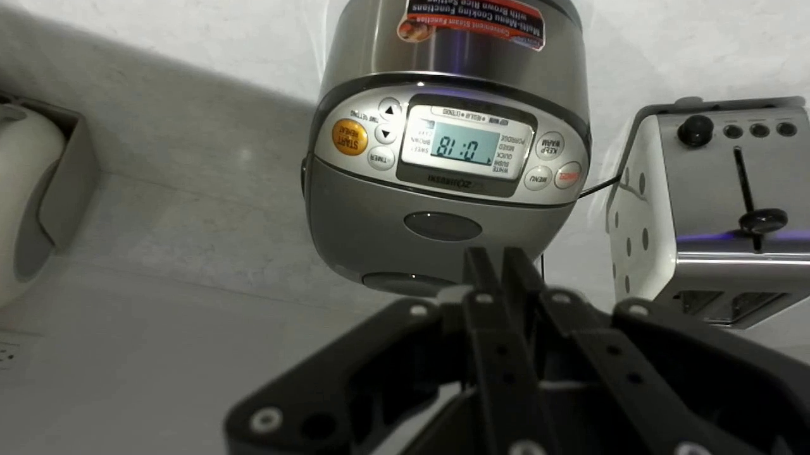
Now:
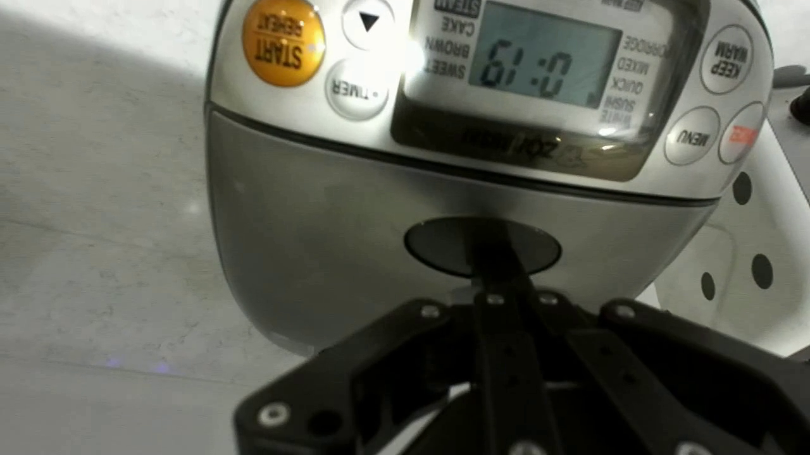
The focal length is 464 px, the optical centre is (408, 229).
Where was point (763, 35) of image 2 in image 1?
[574, 132]
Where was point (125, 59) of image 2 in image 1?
[237, 86]
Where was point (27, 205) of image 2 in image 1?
[156, 170]
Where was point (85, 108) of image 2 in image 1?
[207, 112]
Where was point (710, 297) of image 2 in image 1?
[629, 254]
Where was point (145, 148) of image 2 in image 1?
[242, 137]
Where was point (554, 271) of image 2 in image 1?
[478, 237]
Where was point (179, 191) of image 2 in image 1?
[262, 165]
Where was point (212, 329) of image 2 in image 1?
[282, 263]
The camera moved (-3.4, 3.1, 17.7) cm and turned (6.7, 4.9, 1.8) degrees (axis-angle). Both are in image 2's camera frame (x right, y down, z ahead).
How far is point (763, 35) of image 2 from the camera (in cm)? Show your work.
Same point in image 1: (574, 132)
Lens distortion: small
With the camera's turn undone = (574, 132) rotated by (-6.7, -4.9, -1.8) degrees = (526, 185)
Parallax in x = 526 - 763 = -237 px
Pixels from centre = 526 - 408 = 118 px
Depth = (focal length × move right - pixels from centre × move ahead) / parallax = (464 × (-3.4) - 118 × 17.7) / (-237) = (-1577.6 - 2088.6) / (-237) = -3666.2 / (-237) = 15.5 cm
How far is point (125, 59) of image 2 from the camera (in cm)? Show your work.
Same point in image 1: (237, 86)
Lens distortion: small
With the camera's turn undone = (237, 86) rotated by (-6.7, -4.9, -1.8) degrees = (192, 146)
Parallax in y = 146 - 59 = 87 px
Pixels from centre = 146 - 229 = -83 px
Depth = (focal length × move down - pixels from centre × move ahead) / parallax = (464 × 3.1 - (-83) × 17.7) / 87 = (1438.4 - (-1469.1)) / 87 = 2907.5 / 87 = 33.4 cm
